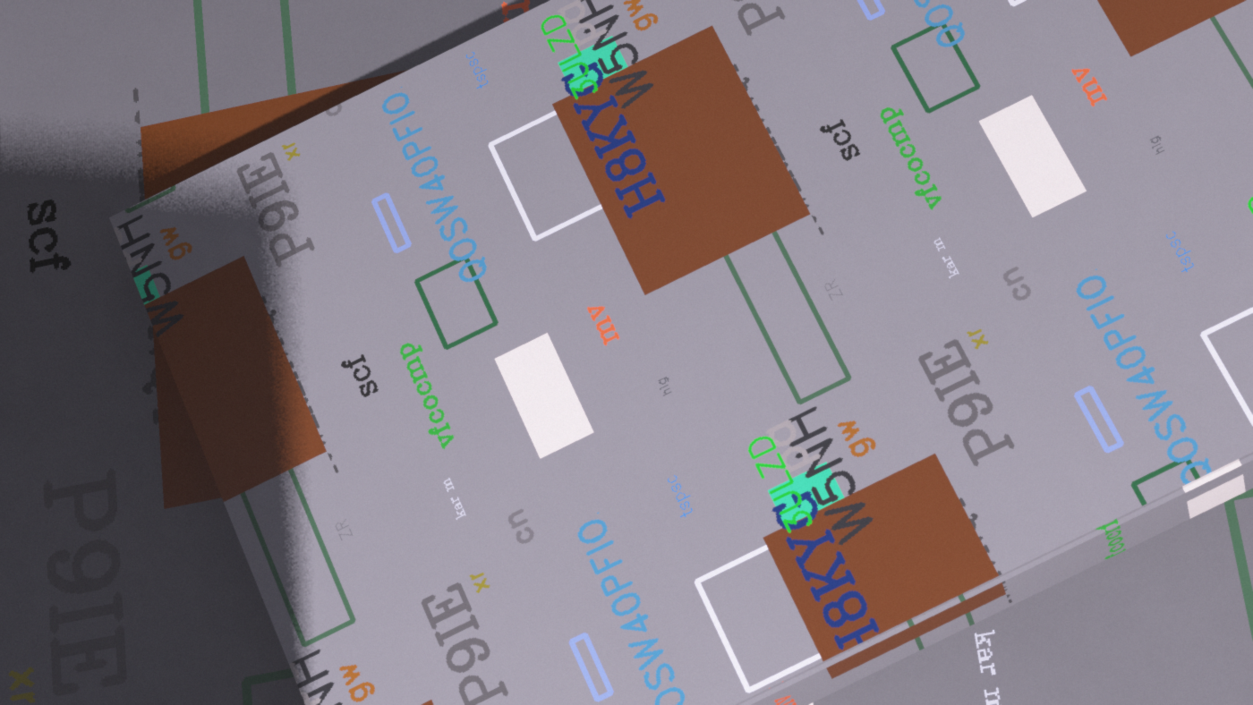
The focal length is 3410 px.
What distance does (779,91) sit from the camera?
0.67 m

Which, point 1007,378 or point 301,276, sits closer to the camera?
point 1007,378

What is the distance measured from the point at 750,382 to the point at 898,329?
0.098 ft

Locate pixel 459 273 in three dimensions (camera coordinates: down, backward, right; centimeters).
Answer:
(-1.6, -67.3, -3.3)

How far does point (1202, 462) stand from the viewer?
624 mm

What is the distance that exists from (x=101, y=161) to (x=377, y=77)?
0.202 feet

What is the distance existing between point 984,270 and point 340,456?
13.0 cm

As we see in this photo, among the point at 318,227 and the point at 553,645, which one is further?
the point at 318,227

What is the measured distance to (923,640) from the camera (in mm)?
633

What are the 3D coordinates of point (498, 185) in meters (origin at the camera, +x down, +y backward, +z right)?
(-0.033, -0.679, -0.026)

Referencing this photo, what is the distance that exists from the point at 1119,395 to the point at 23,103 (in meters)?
0.25

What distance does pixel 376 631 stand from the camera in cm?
64.6

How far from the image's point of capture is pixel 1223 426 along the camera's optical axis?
0.63 m

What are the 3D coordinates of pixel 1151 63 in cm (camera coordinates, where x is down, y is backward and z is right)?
(-5.6, -65.9, 10.2)

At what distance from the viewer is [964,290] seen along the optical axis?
648 mm

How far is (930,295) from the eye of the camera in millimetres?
649

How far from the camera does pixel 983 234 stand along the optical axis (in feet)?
2.14

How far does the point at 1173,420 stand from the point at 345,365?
16.2 centimetres

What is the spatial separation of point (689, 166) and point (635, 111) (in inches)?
0.68

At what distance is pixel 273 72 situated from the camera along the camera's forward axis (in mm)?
719
